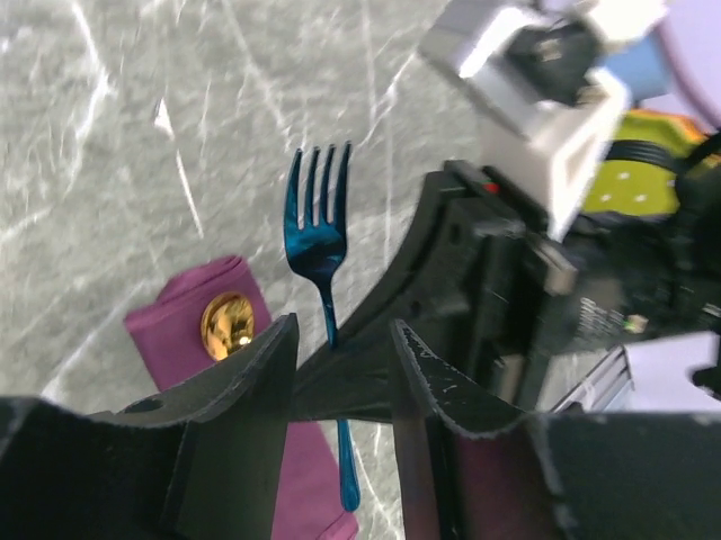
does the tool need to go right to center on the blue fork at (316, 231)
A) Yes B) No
B) No
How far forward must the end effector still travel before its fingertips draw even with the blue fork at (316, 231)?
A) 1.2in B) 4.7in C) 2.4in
A) 1.2in
